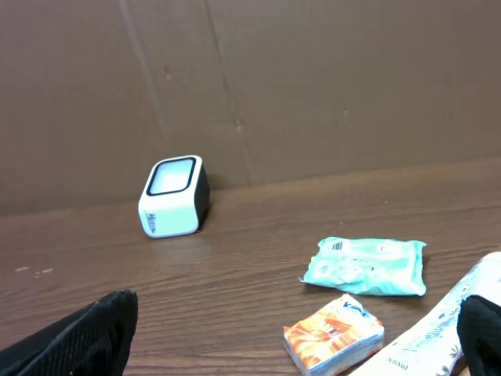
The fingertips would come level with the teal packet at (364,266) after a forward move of 214 mm.
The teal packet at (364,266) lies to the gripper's right.
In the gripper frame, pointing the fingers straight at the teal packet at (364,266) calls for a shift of 68 mm to the right and 150 mm down.
